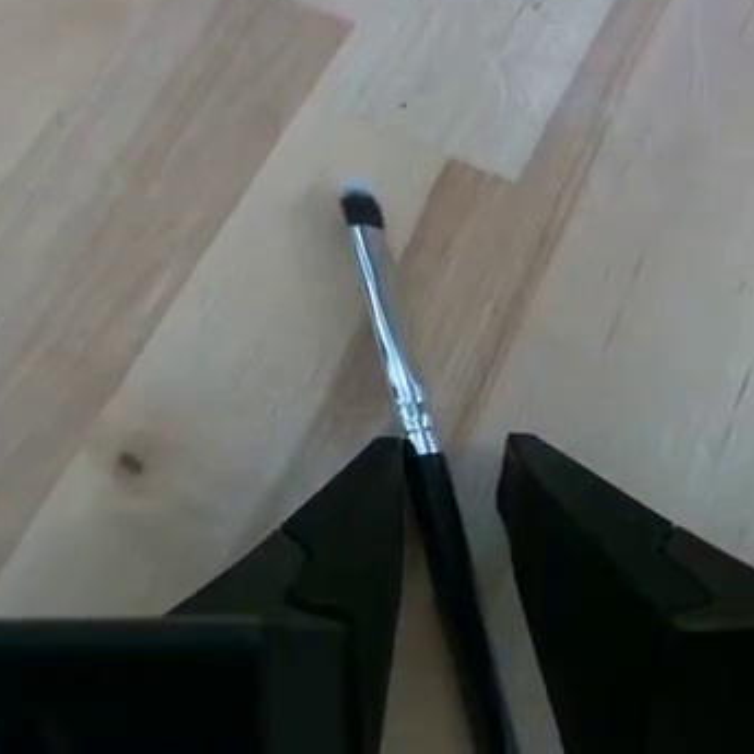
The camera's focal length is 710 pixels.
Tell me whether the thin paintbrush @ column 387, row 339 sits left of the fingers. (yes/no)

yes

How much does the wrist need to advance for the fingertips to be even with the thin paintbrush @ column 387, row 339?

13 mm

